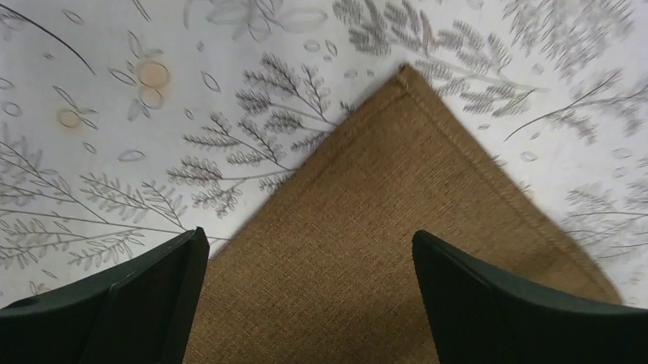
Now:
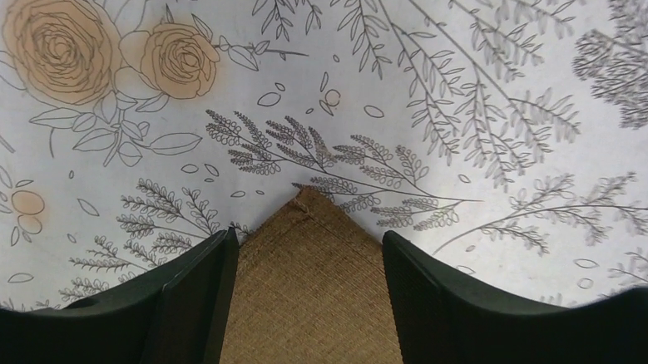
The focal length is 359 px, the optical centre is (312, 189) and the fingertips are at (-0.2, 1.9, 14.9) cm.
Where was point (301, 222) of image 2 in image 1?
[398, 99]
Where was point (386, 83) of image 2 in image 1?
out of view
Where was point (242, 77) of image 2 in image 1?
out of view
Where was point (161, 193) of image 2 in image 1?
[282, 69]
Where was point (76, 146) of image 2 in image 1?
[210, 17]
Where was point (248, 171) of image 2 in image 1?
[363, 52]
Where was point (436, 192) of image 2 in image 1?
[515, 80]
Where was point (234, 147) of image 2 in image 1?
[354, 27]
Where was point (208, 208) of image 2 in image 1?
[322, 86]
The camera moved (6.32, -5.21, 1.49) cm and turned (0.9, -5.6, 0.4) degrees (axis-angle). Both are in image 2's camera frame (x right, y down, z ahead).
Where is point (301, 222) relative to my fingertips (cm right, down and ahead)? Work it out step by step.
In image 1: (398, 99)
Lens distortion: small
With the camera's turn undone = (398, 99) rotated by (-0.9, 5.6, -0.4) degrees = (435, 102)
Disparity in x = 435 - 301 = 134 px
Pixels from centre = 435 - 312 = 123 px
Depth = (focal length * move right - pixels from centre * move ahead) / disparity = (359 * 6.32 - 123 * 1.49) / 134 = (2268.88 - 183.27) / 134 = 2085.61 / 134 = 15.6 cm
Right of the camera = (x - centre x) * depth / focal length = (301 - 312) * 15.6 / 359 = -0.5 cm
Down from the camera = (y - centre y) * depth / focal length = (222 - 189) * 15.6 / 359 = 1.4 cm
From the fingertips = (right, down, depth) - fingertips = (-0.5, 1.4, 15.6) - (-0.2, 1.9, 14.9) = (-0.3, -0.5, 0.7) cm
Between the fingers? maybe
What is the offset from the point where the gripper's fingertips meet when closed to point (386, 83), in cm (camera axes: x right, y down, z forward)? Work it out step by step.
In image 1: out of view, so can't triangulate
Depth: about 13.1 cm
Right of the camera = (x - centre x) * depth / focal length = (386 - 312) * 13.1 / 359 = 2.7 cm
Down from the camera = (y - centre y) * depth / focal length = (83 - 189) * 13.1 / 359 = -3.9 cm
From the fingertips = (right, down, depth) - fingertips = (2.7, -3.9, 13.1) - (-0.2, 1.9, 14.9) = (2.9, -5.8, -1.8) cm
Between the fingers? no
